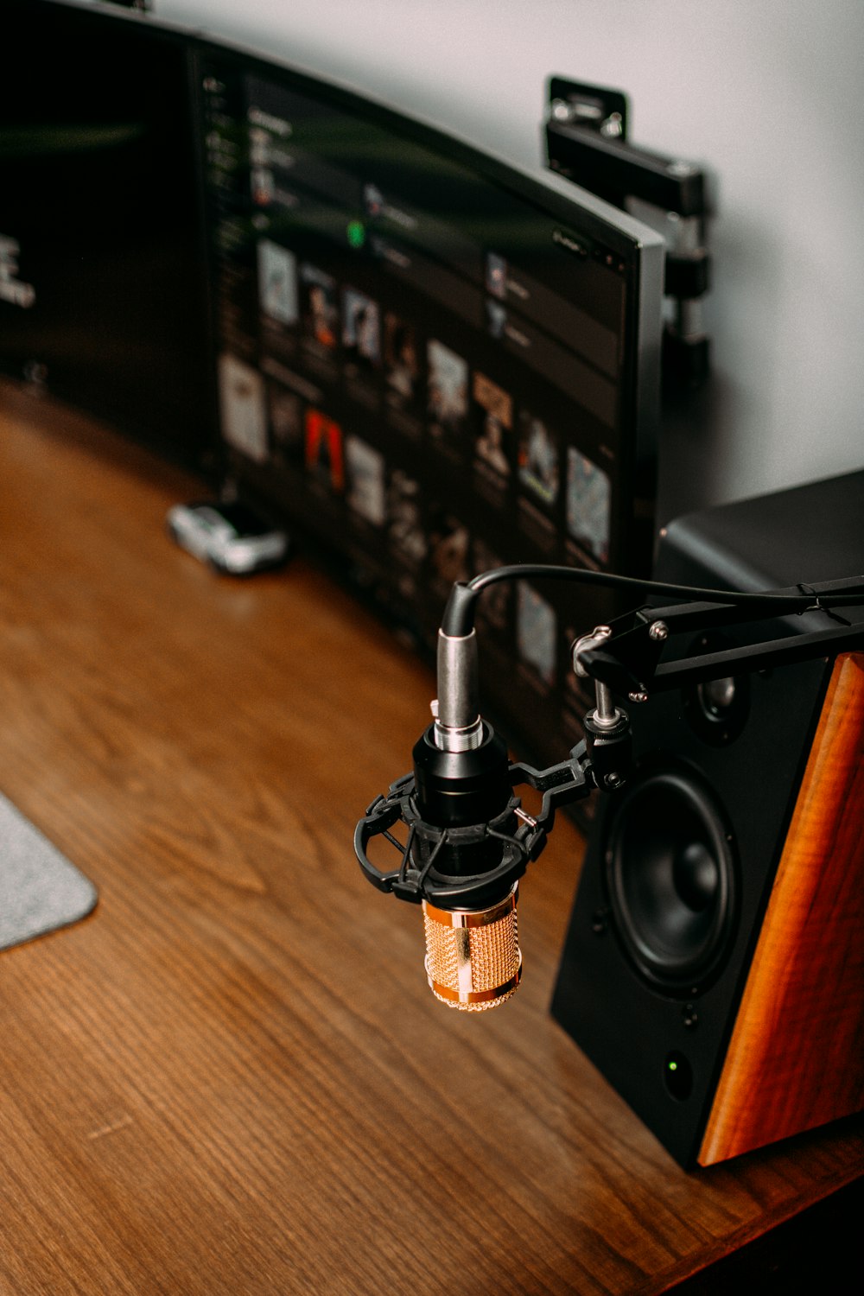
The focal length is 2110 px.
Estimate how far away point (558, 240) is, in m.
1.293
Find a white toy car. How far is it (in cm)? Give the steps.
Position in the image: (227, 536)
Endpoints: (166, 517), (287, 555)
Span in pixels = sqrt((287 - 166)**2 + (555 - 517)**2) = 127 px
Physical span ~ 11.0 cm
Distance = focal length * physical span / span in pixels = 2110 * 11.0 / 127 = 182.8 cm
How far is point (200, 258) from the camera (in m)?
1.819
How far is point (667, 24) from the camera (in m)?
1.395
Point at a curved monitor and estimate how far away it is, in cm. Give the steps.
Position in the image: (431, 365)
Endpoints: (214, 44), (576, 733)
Span in pixels = sqrt((576 - 214)**2 + (733 - 44)**2) = 778 px
Physical span ~ 56.2 cm
Distance = focal length * physical span / span in pixels = 2110 * 56.2 / 778 = 152.4 cm
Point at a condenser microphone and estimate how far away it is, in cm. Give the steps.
Position in the image: (454, 809)
Endpoints: (454, 635), (478, 1011)
Span in pixels = sqrt((478 - 454)**2 + (1011 - 635)**2) = 377 px
Physical span ~ 17.7 cm
Distance = focal length * physical span / span in pixels = 2110 * 17.7 / 377 = 99.1 cm
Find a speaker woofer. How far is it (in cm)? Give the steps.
Position in the image: (670, 880)
Endpoints: (659, 771), (682, 992)
Span in pixels = sqrt((682 - 659)**2 + (992 - 771)**2) = 222 px
Physical span ~ 13.0 cm
Distance = focal length * physical span / span in pixels = 2110 * 13.0 / 222 = 123.6 cm
